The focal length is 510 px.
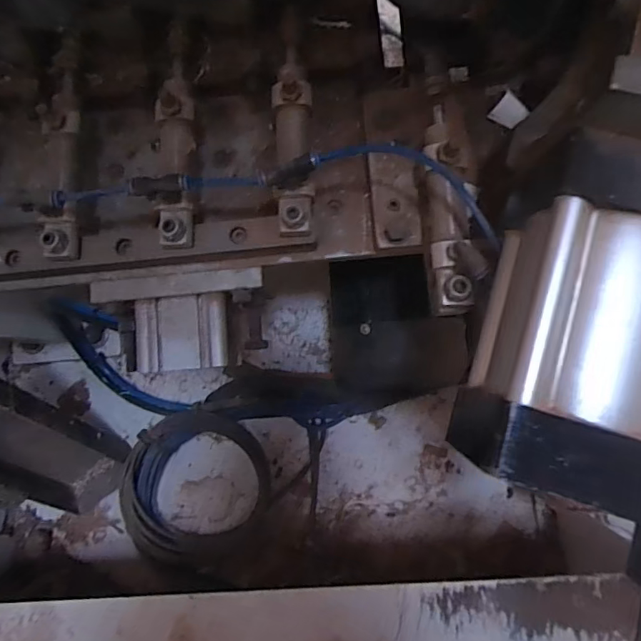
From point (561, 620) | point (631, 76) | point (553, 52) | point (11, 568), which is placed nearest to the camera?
point (631, 76)

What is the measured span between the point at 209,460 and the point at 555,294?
467 millimetres

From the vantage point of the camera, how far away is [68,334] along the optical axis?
54.8 centimetres

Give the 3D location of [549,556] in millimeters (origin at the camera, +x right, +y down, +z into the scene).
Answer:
(234, 240, 550)

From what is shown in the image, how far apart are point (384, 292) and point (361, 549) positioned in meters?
0.30

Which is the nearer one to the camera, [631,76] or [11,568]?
[631,76]

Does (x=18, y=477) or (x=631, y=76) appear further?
(x=18, y=477)

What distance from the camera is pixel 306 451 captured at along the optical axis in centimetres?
57.1

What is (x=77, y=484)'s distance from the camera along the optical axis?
0.56 meters

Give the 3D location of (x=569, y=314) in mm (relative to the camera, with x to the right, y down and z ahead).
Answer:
(95, -3, 198)

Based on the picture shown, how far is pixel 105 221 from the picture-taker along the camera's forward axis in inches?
13.72

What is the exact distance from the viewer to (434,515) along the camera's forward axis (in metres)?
0.56

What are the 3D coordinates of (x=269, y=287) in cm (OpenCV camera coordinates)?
(-6.1, -4.1, 59.0)

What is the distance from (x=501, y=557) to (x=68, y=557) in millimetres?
471

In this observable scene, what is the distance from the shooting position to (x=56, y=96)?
0.999 ft

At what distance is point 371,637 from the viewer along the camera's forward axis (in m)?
0.37

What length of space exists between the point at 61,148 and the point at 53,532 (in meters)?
0.45

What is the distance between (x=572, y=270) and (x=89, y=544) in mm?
580

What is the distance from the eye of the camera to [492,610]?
0.37 metres

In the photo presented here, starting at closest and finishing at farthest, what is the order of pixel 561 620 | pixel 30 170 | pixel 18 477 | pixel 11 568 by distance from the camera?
pixel 30 170 → pixel 561 620 → pixel 18 477 → pixel 11 568

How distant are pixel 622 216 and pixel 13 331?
0.49 metres

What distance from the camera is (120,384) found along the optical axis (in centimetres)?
57.0

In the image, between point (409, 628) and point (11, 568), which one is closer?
point (409, 628)
